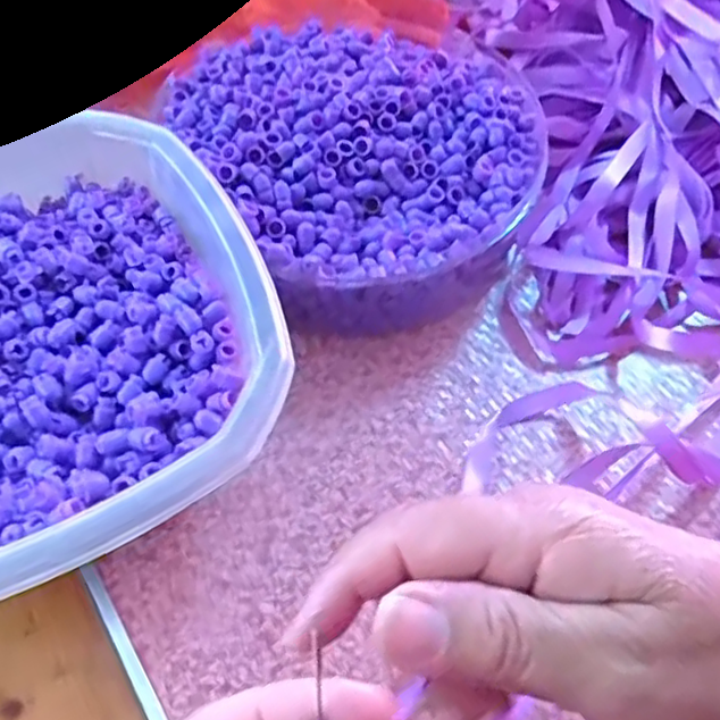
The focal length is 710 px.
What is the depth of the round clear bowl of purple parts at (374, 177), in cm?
38.1
